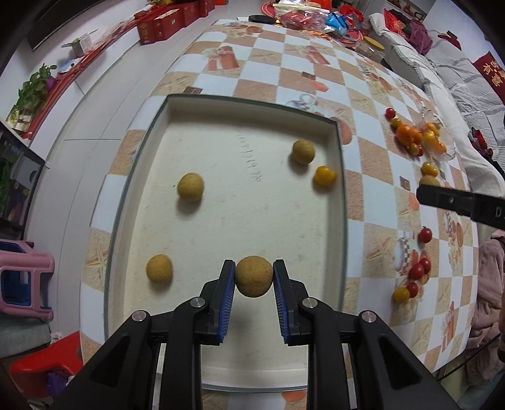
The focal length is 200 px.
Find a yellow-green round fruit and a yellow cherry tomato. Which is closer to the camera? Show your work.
Yellow-green round fruit: pixel (253, 271), depth ~ 10.6 cm
Yellow cherry tomato: pixel (323, 177), depth ~ 19.5 cm
Comparison: 10.6 < 19.5
Closer to the camera: yellow-green round fruit
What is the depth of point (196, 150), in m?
0.201
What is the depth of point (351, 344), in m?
0.061
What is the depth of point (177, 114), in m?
0.210
